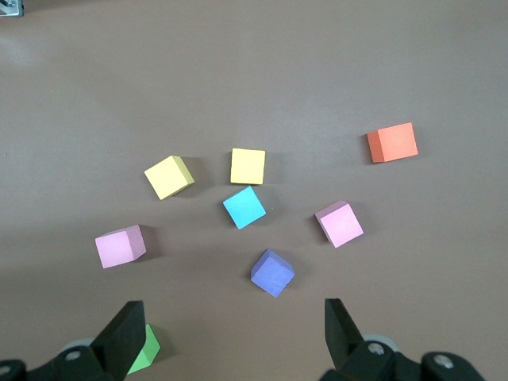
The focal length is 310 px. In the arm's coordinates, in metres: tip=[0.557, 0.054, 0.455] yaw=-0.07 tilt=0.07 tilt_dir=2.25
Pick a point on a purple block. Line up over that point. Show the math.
Purple block: at (272, 273)
Going straight down, the gripper lands at: (258, 210)
Error right in the picture ~ 0.025 m
Error up in the picture ~ -0.121 m
Picture right, in the arm's axes = (cos(yaw), sin(yaw)) = (cos(-0.07), sin(-0.07)) = (0.998, -0.070)
Picture up, in the arm's axes = (-sin(yaw), cos(yaw)) = (0.070, 0.998)
Move = error right * picture right + error up * picture up = 0.025 * (0.998, -0.070) + (-0.121) * (0.070, 0.998) = (0.016, -0.123) m
Goal = tip + move = (0.557, 0.054) + (0.016, -0.123) = (0.573, -0.069) m
Length of the move = sqrt(0.016**2 + (-0.123)**2) = 0.124 m
Already lined up (within 0.02 m)? 0.124 >= 0.02, so no
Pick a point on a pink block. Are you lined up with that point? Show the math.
Pink block: at (337, 220)
Going straight down, the gripper lands at: (258, 210)
Error right in the picture ~ 0.145 m
Error up in the picture ~ -0.021 m
Picture right, in the arm's axes = (cos(yaw), sin(yaw)) = (cos(-0.07), sin(-0.07)) = (0.998, -0.070)
Picture up, in the arm's axes = (-sin(yaw), cos(yaw)) = (0.070, 0.998)
Move = error right * picture right + error up * picture up = 0.145 * (0.998, -0.070) + (-0.021) * (0.070, 0.998) = (0.143, -0.031) m
Goal = tip + move = (0.557, 0.054) + (0.143, -0.031) = (0.700, 0.023) m
Length of the move = sqrt(0.143**2 + (-0.031)**2) = 0.146 m
Lined up (within 0.02 m)? 0.146 >= 0.02, so no
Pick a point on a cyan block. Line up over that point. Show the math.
Cyan block: at (244, 206)
Going straight down, the gripper lands at: (258, 210)
Error right in the picture ~ -0.025 m
Error up in the picture ~ 0.006 m
Picture right, in the arm's axes = (cos(yaw), sin(yaw)) = (cos(-0.07), sin(-0.07)) = (0.998, -0.070)
Picture up, in the arm's axes = (-sin(yaw), cos(yaw)) = (0.070, 0.998)
Move = error right * picture right + error up * picture up = -0.025 * (0.998, -0.070) + 0.006 * (0.070, 0.998) = (-0.025, 0.008) m
Goal = tip + move = (0.557, 0.054) + (-0.025, 0.008) = (0.532, 0.062) m
Length of the move = sqrt((-0.025)**2 + 0.008**2) = 0.026 m
Already lined up (within 0.02 m)? 0.026 >= 0.02, so no
